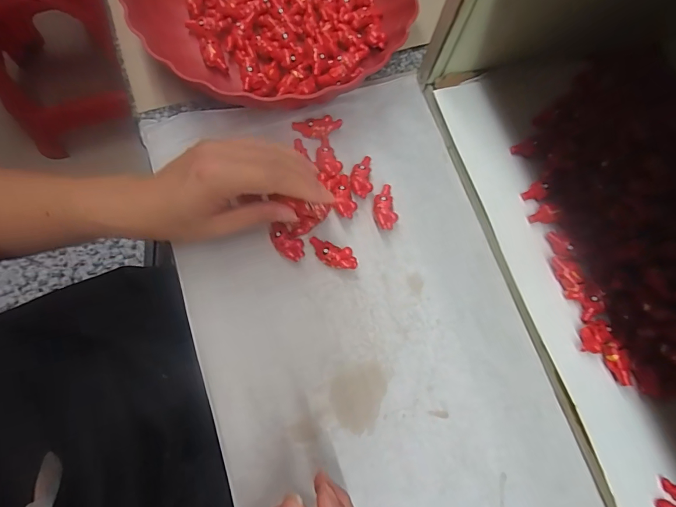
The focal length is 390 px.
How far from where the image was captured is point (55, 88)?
1158 mm

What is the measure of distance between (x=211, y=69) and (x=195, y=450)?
0.347 meters

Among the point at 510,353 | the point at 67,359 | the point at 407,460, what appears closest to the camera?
the point at 407,460

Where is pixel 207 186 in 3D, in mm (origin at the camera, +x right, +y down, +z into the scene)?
(-80, -41, 236)

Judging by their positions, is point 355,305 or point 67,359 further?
point 67,359

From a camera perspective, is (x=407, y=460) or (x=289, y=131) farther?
(x=289, y=131)

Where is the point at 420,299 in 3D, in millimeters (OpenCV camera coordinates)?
(65, 37, 311)

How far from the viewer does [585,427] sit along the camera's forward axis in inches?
10.79

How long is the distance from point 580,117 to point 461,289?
0.616ft

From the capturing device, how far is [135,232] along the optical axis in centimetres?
26.2

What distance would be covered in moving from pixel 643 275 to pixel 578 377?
9.0 cm

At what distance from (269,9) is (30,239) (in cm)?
27.9

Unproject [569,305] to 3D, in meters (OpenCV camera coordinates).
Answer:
(0.178, 0.040, 0.302)

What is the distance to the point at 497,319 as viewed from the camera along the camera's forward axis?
31.1 centimetres

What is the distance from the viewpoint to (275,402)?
280mm

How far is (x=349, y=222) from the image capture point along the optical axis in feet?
1.068

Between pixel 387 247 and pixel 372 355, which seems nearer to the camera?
pixel 372 355

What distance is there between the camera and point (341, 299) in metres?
0.307

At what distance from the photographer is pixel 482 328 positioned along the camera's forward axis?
308 millimetres

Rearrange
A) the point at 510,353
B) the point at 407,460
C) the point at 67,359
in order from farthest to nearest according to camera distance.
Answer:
1. the point at 67,359
2. the point at 510,353
3. the point at 407,460

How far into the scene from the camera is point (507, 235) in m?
0.317

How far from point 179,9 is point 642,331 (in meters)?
0.461

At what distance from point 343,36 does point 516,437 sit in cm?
36.2
